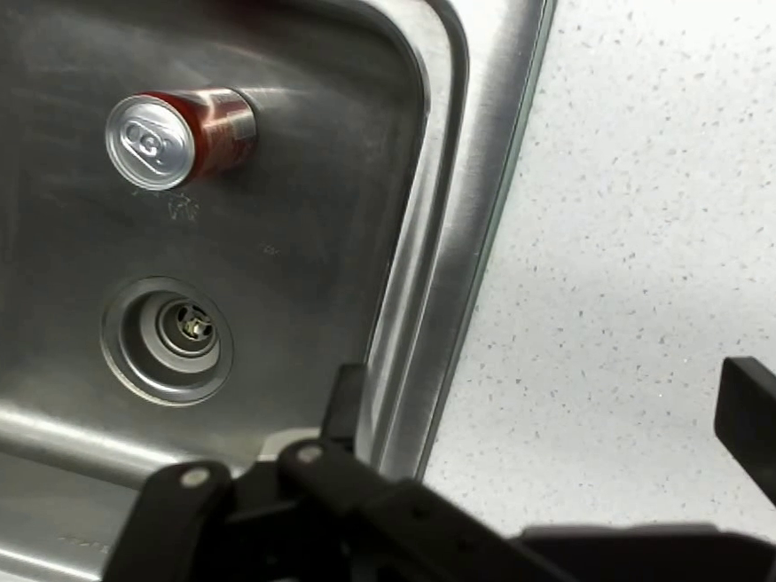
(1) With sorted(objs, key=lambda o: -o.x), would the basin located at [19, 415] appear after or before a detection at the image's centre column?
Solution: after
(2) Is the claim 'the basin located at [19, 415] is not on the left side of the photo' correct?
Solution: no
